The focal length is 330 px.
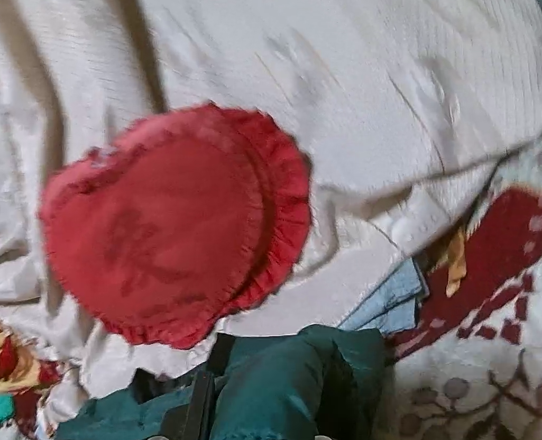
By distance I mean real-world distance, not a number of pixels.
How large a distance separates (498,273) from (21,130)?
878 millimetres

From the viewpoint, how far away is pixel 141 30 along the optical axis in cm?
50.6

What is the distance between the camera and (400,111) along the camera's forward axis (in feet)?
1.40

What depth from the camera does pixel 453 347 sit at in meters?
0.28

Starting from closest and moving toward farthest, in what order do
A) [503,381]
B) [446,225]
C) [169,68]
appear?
1. [503,381]
2. [446,225]
3. [169,68]

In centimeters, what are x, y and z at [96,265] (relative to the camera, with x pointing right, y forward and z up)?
(-25.8, 43.4, -5.9)

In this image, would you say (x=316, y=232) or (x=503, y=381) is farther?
(x=316, y=232)

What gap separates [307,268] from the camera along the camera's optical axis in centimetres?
43.6

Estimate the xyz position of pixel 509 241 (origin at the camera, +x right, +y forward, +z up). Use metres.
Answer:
(0.278, 0.307, -0.006)

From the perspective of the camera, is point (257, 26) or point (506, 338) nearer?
point (506, 338)

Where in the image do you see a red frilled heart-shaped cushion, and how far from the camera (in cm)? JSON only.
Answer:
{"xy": [175, 229], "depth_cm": 42.2}

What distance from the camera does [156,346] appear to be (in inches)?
18.62

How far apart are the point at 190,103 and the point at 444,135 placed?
40.2cm

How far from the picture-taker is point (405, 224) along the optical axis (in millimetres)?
371

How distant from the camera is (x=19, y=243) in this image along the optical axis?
1.941 feet

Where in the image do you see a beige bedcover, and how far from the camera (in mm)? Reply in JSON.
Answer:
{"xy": [228, 28], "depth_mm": 492}

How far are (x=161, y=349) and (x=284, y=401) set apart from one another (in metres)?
0.45

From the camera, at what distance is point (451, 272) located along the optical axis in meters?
0.36

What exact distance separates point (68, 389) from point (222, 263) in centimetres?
41.0
